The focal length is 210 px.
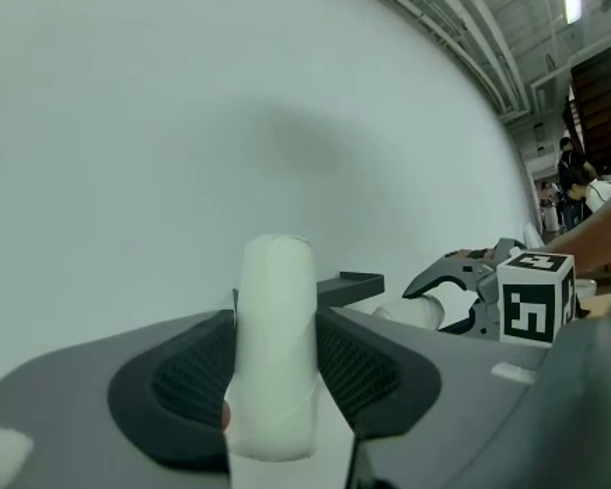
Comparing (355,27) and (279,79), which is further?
(355,27)

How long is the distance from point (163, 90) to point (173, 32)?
0.146 m

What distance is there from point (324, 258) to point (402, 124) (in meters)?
0.456

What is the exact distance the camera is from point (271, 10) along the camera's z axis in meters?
0.319

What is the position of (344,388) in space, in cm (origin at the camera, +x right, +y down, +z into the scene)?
(2.0, 7.0, 9.6)

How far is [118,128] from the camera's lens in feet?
0.594

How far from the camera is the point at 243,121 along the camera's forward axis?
27.1 cm

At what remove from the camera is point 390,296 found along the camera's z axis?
40.8 cm

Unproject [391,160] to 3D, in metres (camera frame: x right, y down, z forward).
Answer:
(0.202, -0.186, 0.447)

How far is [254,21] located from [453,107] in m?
1.020

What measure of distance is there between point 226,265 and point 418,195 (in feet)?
1.540

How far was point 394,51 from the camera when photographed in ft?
1.933

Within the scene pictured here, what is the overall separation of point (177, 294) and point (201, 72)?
331mm

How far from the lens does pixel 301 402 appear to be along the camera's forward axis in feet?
0.350

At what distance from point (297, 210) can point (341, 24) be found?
2.149 feet

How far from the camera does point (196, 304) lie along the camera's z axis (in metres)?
0.234

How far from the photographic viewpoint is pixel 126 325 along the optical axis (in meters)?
0.192

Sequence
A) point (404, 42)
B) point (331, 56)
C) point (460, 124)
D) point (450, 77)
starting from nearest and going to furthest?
point (331, 56) → point (404, 42) → point (460, 124) → point (450, 77)

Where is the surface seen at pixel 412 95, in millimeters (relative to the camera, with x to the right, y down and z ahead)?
(379, -481, 574)

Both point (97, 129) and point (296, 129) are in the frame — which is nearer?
point (97, 129)

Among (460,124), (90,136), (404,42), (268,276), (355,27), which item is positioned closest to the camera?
(268,276)

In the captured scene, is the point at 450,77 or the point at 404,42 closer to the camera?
the point at 404,42

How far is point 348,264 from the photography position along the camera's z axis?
0.355 meters
